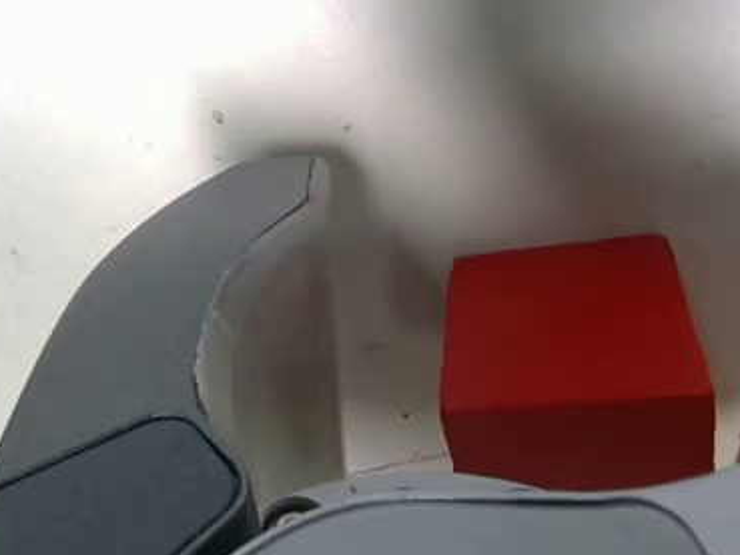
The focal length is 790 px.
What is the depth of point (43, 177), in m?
0.160
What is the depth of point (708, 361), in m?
0.159
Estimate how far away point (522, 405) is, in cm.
11.4
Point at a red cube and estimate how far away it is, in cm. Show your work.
Location: (576, 361)
Opposite edges: (442, 383), (705, 353)
Size in the image = √((705 - 442)² + (383 - 353)²) = 265 px
True size ≈ 3.9 cm
Distance = focal length × true size / size in the image = 790 × 3.9 / 265 = 11.6 cm
